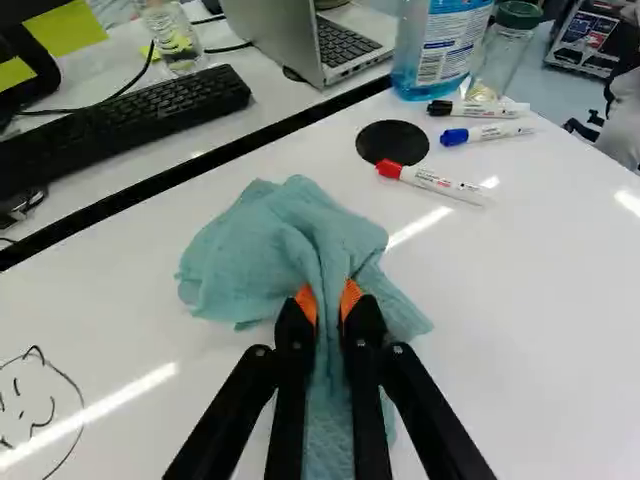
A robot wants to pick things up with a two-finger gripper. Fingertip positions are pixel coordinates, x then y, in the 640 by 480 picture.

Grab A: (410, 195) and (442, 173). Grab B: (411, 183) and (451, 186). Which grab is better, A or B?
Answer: A

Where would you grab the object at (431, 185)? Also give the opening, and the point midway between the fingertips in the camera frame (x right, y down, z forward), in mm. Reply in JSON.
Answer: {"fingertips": [[403, 196], [418, 161]], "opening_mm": 56, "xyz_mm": [91, -78, 263]}

